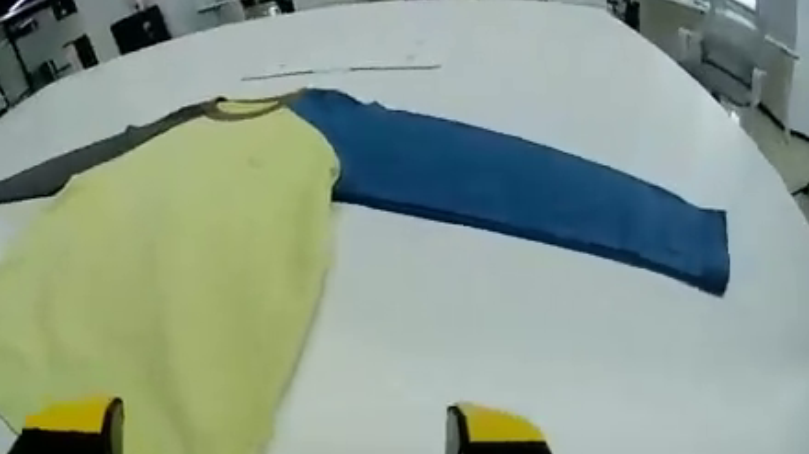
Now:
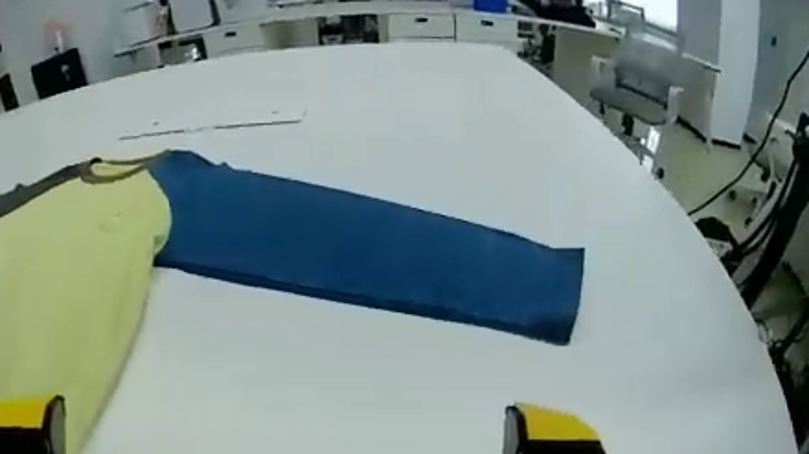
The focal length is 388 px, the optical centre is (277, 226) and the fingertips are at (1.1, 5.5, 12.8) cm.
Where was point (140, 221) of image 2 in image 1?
[300, 155]
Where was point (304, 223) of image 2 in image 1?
[479, 162]
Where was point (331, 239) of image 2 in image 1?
[511, 180]
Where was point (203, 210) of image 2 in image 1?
[367, 146]
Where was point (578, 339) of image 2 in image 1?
[732, 294]
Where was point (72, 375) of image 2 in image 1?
[247, 316]
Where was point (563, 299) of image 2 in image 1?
[716, 255]
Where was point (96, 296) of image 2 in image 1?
[262, 232]
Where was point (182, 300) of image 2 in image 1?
[372, 236]
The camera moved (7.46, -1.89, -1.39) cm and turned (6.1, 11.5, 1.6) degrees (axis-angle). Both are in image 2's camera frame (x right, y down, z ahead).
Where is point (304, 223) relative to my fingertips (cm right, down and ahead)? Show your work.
In image 1: (479, 162)
Lens distortion: too large to triangulate
Depth ≈ 30.3 cm
Right of the camera = (x - centre x) · depth / focal length = (304 - 277) · 30.3 / 388 = 2.1 cm
Down from the camera = (y - centre y) · depth / focal length = (223 - 226) · 30.3 / 388 = -0.2 cm
From the fingertips = (right, down, depth) - fingertips = (2.1, -0.2, 30.3) - (1.1, 5.5, 12.8) = (1.0, -5.7, 17.5) cm
Would the fingertips close on that exact spot? no
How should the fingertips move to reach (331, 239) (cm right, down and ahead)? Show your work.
In image 1: (511, 180)
Lens distortion: too large to triangulate
Depth ≈ 28.0 cm
Right of the camera = (x - centre x) · depth / focal length = (331 - 277) · 28.0 / 388 = 3.9 cm
Down from the camera = (y - centre y) · depth / focal length = (239 - 226) · 28.0 / 388 = 0.9 cm
From the fingertips = (right, down, depth) - fingertips = (3.9, 0.9, 28.0) - (1.1, 5.5, 12.8) = (2.8, -4.6, 15.2) cm
Would the fingertips close on that exact spot? no
